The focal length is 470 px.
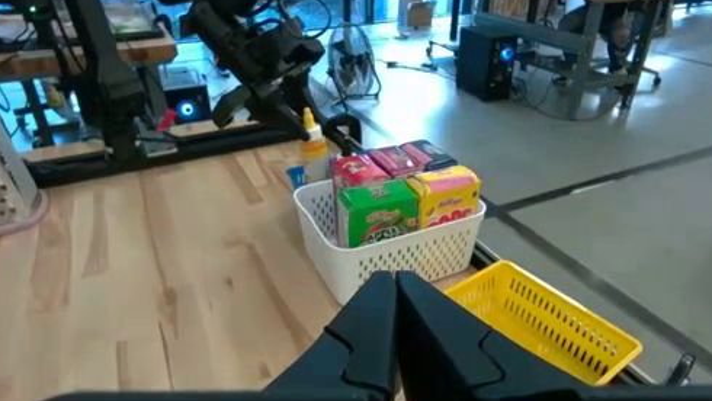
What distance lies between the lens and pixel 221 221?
2.200ft

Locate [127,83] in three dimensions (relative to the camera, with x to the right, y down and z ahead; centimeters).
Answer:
(-36.1, -18.4, 75.2)

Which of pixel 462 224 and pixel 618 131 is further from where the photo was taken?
pixel 618 131

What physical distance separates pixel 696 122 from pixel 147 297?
3.683m

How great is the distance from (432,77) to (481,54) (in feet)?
2.291

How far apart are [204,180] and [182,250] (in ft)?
0.635

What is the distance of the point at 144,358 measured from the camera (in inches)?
18.00

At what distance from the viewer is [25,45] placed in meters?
1.567

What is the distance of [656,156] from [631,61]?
93.3cm

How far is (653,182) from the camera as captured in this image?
2.494 metres

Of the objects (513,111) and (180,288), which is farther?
(513,111)

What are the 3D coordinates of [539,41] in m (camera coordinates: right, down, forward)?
(1.264, -1.093, 3.282)

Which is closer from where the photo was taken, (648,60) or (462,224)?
(462,224)

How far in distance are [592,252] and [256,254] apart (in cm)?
177.8

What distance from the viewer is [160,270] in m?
0.576

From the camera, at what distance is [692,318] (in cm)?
163.6

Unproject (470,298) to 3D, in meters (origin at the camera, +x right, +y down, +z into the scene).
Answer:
(0.113, 0.098, 0.469)

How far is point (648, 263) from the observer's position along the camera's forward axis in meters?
1.906

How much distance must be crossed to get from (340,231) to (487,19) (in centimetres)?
353.7

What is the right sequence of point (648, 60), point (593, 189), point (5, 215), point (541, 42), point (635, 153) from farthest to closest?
point (648, 60) → point (541, 42) → point (635, 153) → point (593, 189) → point (5, 215)

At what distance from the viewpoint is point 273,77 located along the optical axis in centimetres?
58.1

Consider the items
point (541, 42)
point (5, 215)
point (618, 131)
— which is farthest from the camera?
point (541, 42)

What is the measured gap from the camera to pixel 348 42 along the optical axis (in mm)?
3494
